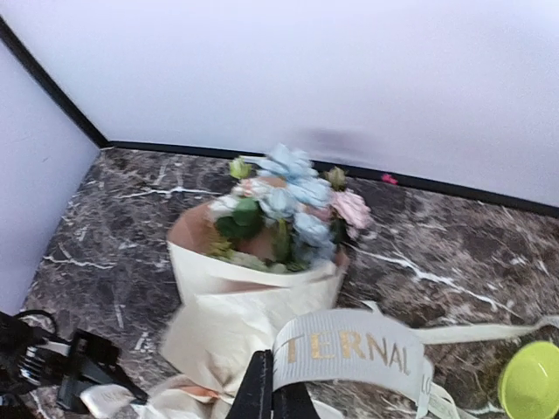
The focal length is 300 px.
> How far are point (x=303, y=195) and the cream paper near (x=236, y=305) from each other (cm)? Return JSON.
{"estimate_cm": 18}
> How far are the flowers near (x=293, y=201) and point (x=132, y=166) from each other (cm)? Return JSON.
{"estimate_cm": 46}
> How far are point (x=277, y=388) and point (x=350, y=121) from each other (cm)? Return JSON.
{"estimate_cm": 42}
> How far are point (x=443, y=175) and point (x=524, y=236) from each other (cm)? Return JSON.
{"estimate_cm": 18}
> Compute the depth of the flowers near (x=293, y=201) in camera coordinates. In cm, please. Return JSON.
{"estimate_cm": 41}
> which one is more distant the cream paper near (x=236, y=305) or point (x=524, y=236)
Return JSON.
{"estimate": "point (x=524, y=236)"}
